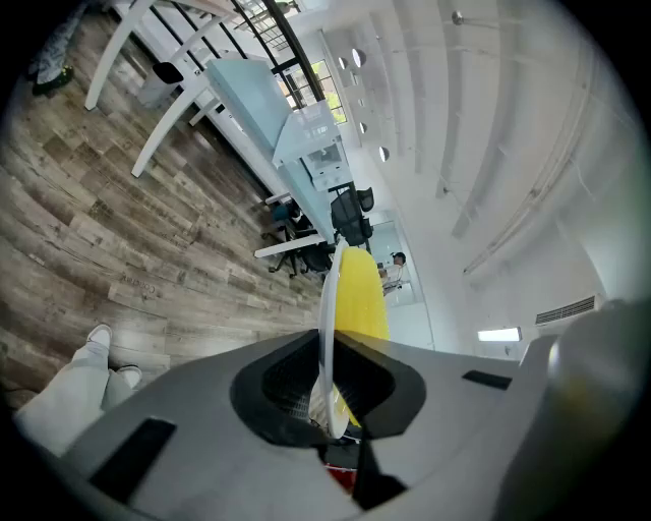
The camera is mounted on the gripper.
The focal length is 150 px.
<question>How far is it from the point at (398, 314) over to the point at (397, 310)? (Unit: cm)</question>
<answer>11.3 centimetres</answer>
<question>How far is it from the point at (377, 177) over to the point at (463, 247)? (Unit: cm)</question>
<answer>394.0 centimetres</answer>
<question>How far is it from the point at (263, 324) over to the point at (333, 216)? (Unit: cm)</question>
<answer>132.3 centimetres</answer>
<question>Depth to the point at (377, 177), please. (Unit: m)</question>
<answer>5.459 metres</answer>
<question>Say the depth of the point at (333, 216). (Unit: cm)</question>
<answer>170.4 centimetres</answer>
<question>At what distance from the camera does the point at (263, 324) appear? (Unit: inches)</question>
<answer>50.5 inches</answer>
